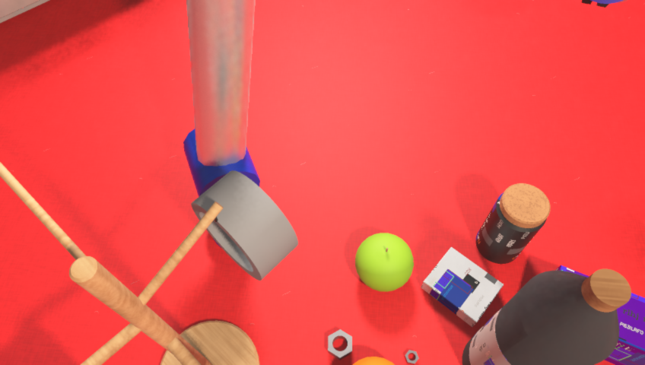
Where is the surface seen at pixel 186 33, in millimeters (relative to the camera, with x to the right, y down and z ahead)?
(-282, -310, 988)

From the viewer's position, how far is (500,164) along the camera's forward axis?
2.626 ft

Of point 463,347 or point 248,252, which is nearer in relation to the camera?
point 248,252

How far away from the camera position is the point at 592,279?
1.223 feet

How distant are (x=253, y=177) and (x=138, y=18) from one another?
0.63 m

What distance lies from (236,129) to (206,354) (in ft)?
1.04

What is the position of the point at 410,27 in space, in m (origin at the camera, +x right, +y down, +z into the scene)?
(0.181, -0.319, 0.981)

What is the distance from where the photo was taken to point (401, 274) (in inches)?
25.20

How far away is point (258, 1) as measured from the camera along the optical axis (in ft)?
3.39

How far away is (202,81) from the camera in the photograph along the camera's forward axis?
1.510 feet

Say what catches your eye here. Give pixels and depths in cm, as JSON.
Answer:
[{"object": "bottle", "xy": [554, 322], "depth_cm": 40.7}, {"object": "jar", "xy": [513, 223], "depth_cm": 60.8}]

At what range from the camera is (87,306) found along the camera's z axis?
68.9 centimetres

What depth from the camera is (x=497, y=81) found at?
898 mm

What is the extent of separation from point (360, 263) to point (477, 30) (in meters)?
0.59

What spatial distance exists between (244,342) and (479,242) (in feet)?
1.20

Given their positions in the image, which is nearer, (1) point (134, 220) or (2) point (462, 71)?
(1) point (134, 220)

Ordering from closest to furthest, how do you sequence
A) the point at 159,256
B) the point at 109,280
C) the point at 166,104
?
the point at 109,280 < the point at 159,256 < the point at 166,104

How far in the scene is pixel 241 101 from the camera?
0.49m
